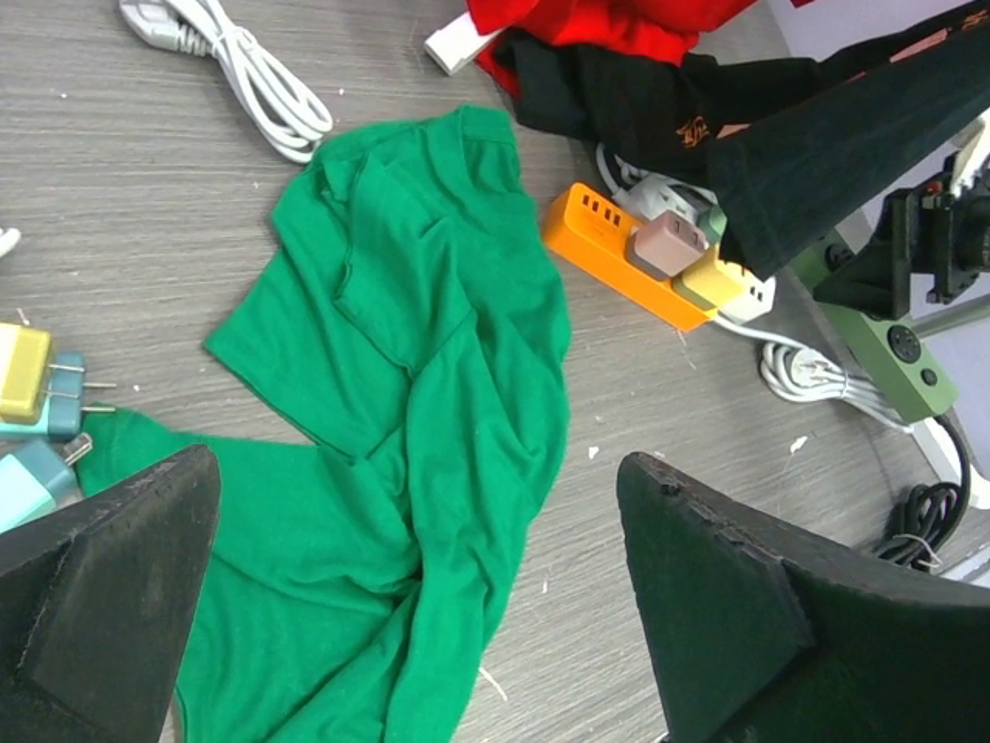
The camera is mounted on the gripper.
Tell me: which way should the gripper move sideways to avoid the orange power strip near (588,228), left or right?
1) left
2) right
1
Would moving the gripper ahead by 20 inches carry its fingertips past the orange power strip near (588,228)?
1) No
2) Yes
2
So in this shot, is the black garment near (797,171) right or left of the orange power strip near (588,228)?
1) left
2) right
2
